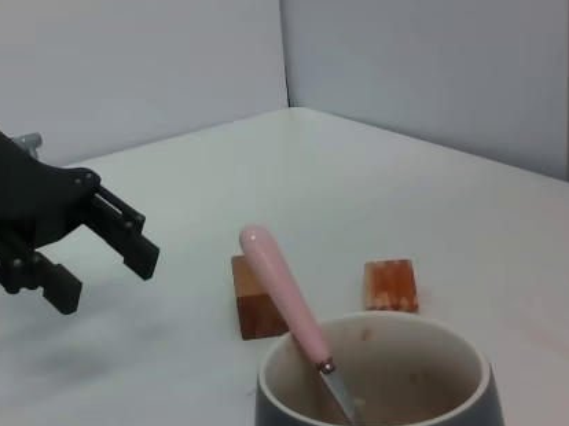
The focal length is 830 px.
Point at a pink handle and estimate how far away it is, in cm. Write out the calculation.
Pixel: (264, 254)
Opposite edges: (248, 225), (318, 362)
Span in pixels = √((318 - 248)² + (362 - 225)²) = 154 px
Actual span ≈ 6.0 cm
Distance from the camera = focal length × actual span / span in pixels = 830 × 6.0 / 154 = 32.3 cm
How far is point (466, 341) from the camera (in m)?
0.301
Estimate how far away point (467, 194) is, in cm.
66.2
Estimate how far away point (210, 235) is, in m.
0.661
